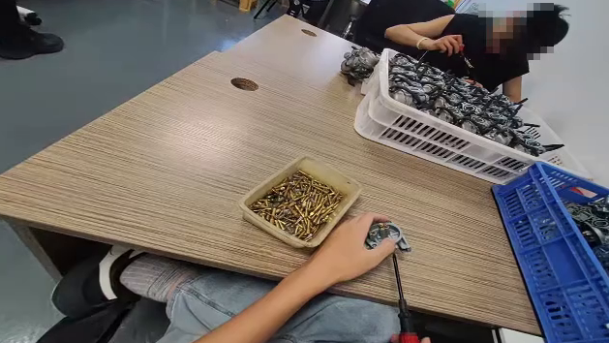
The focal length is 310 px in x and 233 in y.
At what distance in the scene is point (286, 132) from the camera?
0.616 metres

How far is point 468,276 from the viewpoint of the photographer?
49.5cm

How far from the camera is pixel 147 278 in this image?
1.842ft

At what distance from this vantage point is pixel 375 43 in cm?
187.1

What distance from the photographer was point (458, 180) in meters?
0.708

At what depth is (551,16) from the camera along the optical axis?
0.909 metres

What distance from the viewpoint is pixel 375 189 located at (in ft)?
1.884

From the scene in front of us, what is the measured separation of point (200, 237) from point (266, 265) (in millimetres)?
94

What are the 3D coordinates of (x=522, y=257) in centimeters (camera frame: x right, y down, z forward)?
(43.1, 22.3, 55.8)

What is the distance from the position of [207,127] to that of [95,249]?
328 millimetres

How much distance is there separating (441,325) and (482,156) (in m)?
0.521

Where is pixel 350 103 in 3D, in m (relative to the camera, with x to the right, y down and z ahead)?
(0.128, -0.245, 0.807)

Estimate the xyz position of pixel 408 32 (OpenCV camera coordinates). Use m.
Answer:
(0.442, -0.780, 1.208)

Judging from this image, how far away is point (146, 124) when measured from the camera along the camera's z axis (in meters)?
0.512

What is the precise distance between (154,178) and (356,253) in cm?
29.8

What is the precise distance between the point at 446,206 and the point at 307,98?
46.5 centimetres

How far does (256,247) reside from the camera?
416 millimetres

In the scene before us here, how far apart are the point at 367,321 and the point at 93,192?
1.332 ft
